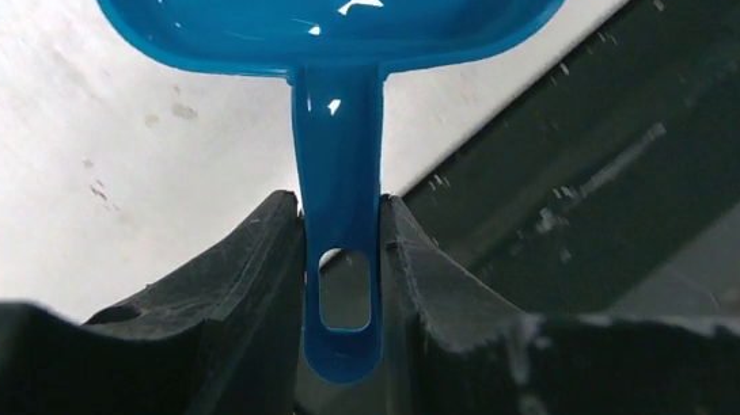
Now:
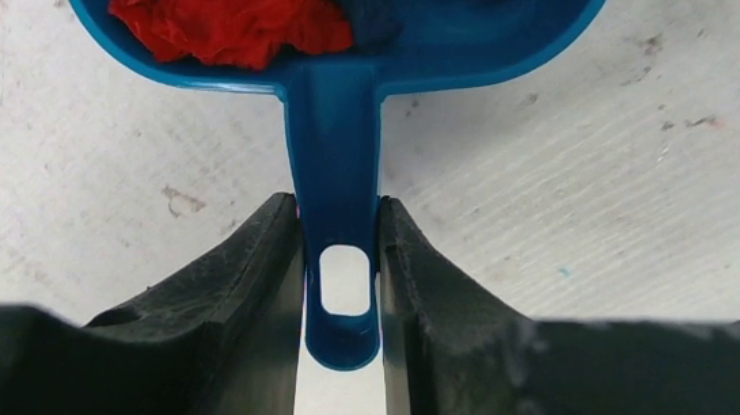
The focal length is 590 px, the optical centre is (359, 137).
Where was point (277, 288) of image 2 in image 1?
on the gripper
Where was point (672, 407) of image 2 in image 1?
on the gripper
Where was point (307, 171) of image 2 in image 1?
moved
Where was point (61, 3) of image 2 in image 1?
out of view
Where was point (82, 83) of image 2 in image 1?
out of view
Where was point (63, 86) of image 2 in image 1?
out of view
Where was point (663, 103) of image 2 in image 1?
out of view
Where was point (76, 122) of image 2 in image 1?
out of view
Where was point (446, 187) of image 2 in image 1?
out of view
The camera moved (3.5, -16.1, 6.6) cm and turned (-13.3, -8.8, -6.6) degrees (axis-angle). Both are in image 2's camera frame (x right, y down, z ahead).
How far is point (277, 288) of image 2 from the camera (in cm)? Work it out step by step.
Same point in image 1: it moves with the camera, so can't triangulate
Depth: about 8.4 cm
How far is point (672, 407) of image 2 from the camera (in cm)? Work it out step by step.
Same point in image 1: it moves with the camera, so can't triangulate
Depth: about 3.0 cm
